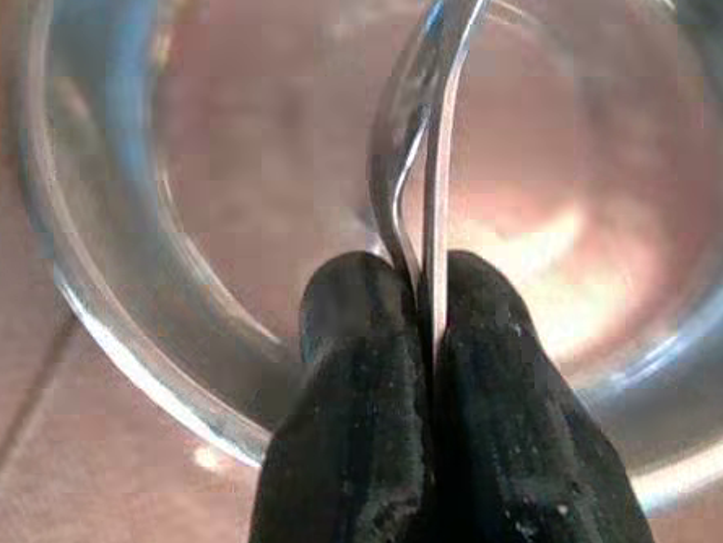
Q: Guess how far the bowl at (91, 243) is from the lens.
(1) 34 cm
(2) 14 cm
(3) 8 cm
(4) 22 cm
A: (2)
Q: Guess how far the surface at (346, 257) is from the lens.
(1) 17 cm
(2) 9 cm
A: (2)
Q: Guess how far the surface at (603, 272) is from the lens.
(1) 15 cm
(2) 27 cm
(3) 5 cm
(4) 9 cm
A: (1)
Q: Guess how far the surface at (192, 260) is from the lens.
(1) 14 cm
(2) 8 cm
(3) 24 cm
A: (1)
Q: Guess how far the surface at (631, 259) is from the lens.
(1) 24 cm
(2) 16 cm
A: (2)
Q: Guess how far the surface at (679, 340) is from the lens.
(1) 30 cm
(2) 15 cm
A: (2)
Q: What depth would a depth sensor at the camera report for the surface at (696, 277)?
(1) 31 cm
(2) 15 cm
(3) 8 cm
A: (2)
